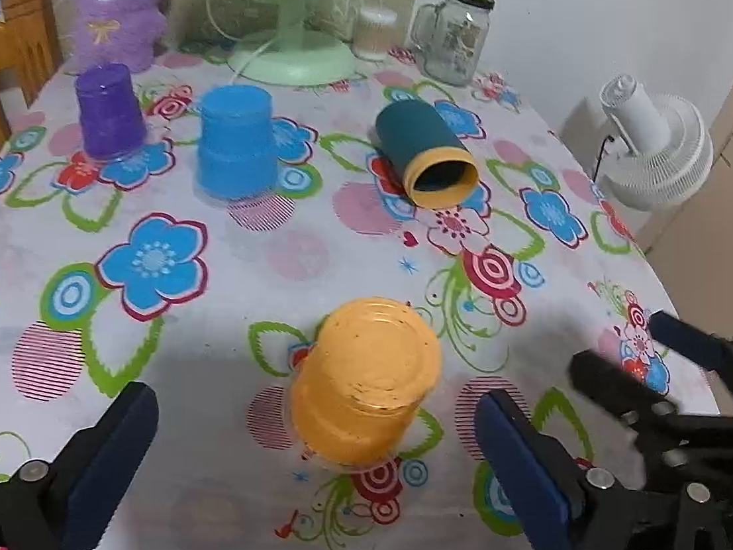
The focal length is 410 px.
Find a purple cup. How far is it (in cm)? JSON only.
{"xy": [111, 119], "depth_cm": 31.4}
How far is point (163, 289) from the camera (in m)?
0.267
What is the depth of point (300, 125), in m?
0.404
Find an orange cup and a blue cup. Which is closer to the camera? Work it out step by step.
Orange cup: pixel (369, 370), depth ≈ 15.9 cm
Blue cup: pixel (236, 146), depth ≈ 28.1 cm
Comparison: 15.9 < 28.1
Answer: orange cup
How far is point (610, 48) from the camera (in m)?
0.608
